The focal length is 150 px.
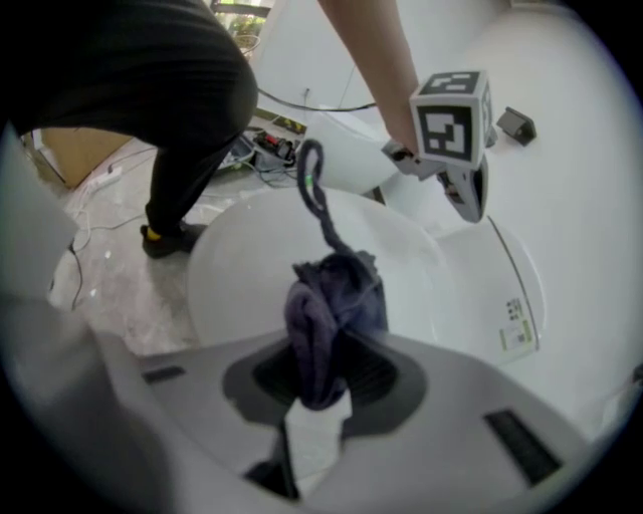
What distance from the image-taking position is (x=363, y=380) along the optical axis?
73mm

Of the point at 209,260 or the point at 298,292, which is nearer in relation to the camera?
the point at 298,292

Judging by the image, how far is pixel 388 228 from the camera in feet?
0.945

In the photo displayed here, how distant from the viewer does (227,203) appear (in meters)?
0.630

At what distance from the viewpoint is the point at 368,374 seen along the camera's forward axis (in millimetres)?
70

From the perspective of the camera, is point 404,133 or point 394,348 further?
point 404,133

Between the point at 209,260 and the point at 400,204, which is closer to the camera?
the point at 209,260

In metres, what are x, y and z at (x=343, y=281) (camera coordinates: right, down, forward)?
(0.014, 0.019, 0.105)

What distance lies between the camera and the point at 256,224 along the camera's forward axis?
16.2 cm

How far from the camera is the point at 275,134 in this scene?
112.0cm

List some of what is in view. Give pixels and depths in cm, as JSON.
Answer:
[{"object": "dark cloth", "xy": [327, 311], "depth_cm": 9.5}]

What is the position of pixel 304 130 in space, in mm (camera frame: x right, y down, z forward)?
(-191, -1269, 1289)

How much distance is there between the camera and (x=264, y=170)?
0.819m

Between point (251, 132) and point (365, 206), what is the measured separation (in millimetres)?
1029

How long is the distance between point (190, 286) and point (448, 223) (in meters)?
0.989

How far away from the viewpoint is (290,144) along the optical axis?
879mm

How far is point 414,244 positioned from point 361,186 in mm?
827

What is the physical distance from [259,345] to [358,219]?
0.238 m
